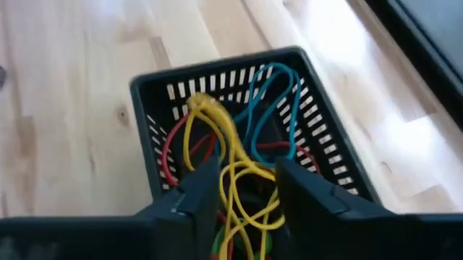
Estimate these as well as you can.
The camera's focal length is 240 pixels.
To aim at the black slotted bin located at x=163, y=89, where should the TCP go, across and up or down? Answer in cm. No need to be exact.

Left 5 centimeters; up 3 centimeters

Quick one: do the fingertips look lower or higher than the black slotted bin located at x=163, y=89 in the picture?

Lower

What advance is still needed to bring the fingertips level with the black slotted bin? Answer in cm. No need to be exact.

5 centimeters

